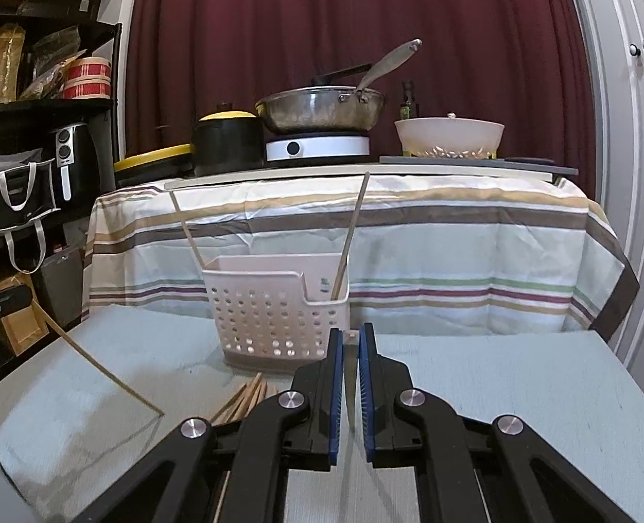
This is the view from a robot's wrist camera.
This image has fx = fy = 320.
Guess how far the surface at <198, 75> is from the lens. 104.1 centimetres
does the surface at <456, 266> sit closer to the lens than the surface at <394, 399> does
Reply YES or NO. NO
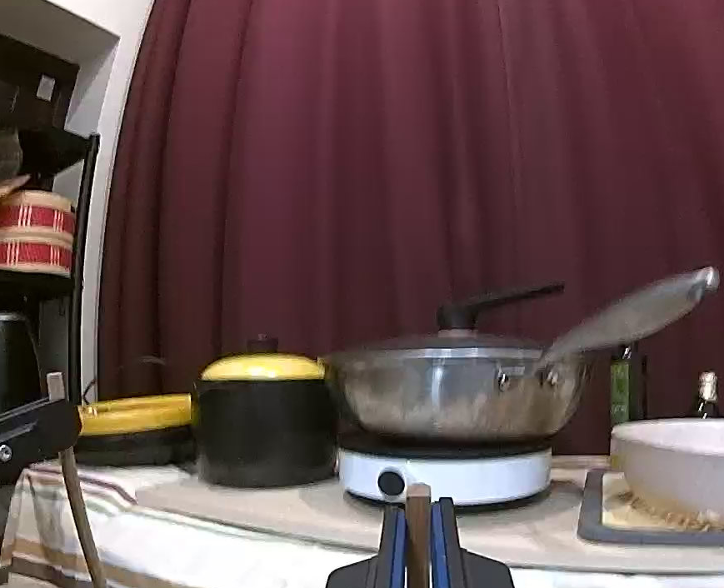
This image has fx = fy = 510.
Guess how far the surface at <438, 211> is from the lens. 95.8 centimetres
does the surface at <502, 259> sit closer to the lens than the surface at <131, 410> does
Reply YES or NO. NO
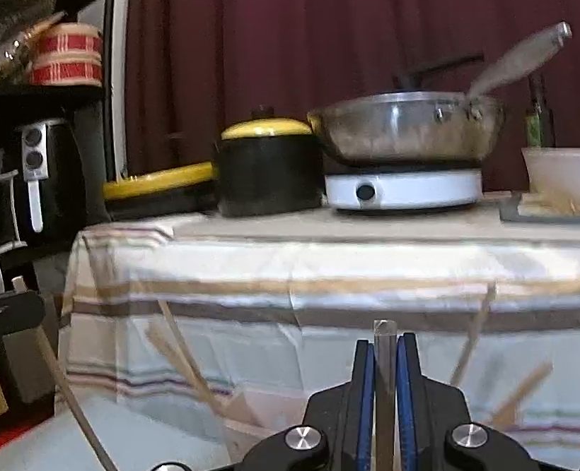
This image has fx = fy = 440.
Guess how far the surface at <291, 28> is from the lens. 107.7 centimetres
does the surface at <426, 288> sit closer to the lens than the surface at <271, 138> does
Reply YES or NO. YES
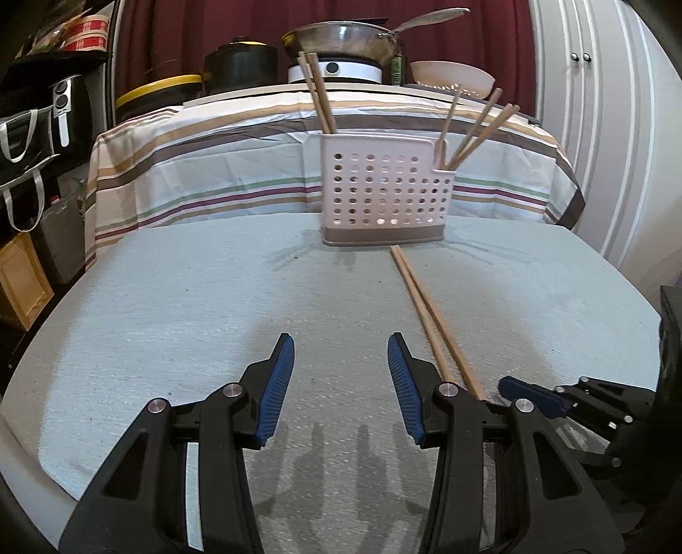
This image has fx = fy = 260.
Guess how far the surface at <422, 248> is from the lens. 35.0 centimetres
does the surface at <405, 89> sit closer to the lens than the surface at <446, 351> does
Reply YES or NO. NO
